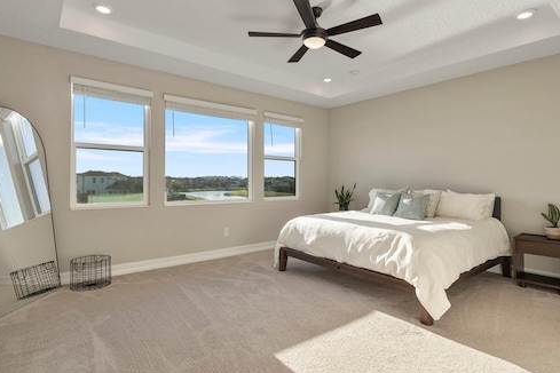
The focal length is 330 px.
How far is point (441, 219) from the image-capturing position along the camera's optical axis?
388 cm

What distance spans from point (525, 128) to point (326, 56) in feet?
8.03

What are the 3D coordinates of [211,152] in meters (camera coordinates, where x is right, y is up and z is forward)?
(-0.97, 0.49, 4.74)

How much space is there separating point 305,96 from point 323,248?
2.75 meters

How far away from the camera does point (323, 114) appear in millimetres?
6082

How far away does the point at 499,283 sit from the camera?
11.7ft

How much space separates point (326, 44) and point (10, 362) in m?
3.25

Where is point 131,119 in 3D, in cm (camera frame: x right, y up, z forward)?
(-179, 81, 403)

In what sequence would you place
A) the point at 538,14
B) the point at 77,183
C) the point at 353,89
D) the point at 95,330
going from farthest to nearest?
1. the point at 353,89
2. the point at 77,183
3. the point at 538,14
4. the point at 95,330

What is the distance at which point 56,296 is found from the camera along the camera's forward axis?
3.17 metres

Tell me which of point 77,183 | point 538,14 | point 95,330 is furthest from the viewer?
point 77,183

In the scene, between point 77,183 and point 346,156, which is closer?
point 77,183

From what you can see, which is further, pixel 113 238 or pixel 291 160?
pixel 291 160

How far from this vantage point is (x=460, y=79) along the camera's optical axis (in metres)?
4.29

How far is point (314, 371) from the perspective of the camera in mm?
1949

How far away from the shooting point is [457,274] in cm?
281

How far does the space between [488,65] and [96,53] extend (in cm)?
445

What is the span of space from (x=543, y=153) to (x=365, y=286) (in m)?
2.47

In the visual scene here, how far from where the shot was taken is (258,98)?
508 centimetres

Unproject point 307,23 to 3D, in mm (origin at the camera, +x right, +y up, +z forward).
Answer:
(225, 1327, 2659)

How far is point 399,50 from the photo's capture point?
390 centimetres

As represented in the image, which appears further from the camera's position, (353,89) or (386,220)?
(353,89)

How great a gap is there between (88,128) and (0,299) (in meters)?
1.85
